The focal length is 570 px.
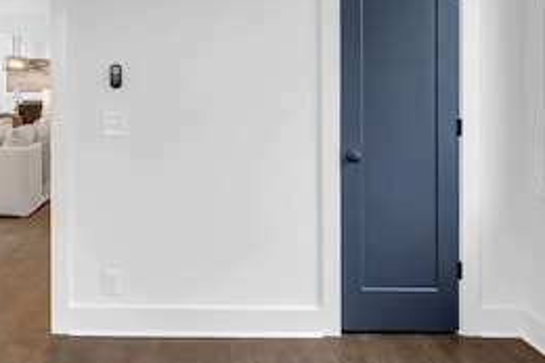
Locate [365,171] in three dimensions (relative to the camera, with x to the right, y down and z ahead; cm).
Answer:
(45, -7, 317)

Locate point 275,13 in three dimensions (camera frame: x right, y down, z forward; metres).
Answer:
(0.01, -0.88, 2.95)

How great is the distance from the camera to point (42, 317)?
3.14 meters

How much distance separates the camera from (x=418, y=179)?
322 cm

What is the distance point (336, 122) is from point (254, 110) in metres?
0.42

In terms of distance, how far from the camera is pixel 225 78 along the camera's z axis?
296 cm

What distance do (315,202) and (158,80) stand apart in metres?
1.03

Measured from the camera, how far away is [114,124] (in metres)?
2.90

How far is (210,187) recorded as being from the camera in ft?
9.96

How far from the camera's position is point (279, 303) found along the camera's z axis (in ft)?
10.4

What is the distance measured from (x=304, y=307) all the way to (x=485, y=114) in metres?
1.36

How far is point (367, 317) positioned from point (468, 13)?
1646mm

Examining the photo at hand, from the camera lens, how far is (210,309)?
3.11m

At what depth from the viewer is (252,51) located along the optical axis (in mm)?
2964

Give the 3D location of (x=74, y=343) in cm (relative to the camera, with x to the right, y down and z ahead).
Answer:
(-102, 82, 290)

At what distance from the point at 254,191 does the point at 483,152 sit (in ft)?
3.88

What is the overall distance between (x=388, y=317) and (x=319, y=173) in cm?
83

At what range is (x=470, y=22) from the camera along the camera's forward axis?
123 inches
